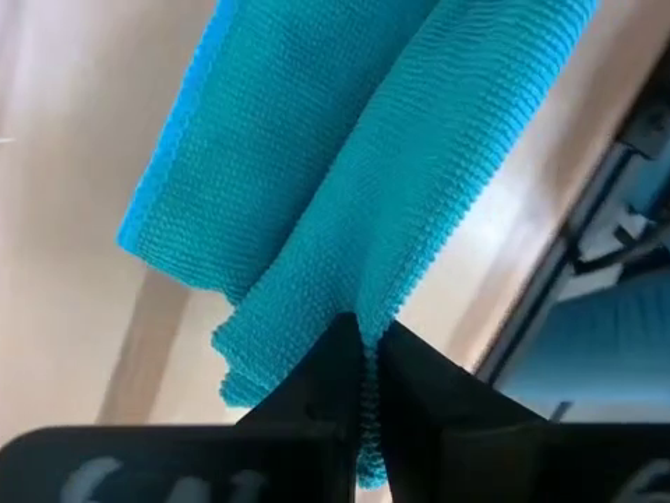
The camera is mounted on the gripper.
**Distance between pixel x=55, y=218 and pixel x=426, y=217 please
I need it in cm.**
about 9.8 centimetres

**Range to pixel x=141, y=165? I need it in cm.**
about 12.0 centimetres

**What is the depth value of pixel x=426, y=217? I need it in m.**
about 0.094 metres

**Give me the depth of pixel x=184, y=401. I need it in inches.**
about 6.3 inches

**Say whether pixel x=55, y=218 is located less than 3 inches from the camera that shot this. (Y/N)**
N

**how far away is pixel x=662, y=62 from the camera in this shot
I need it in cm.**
about 15.7 centimetres

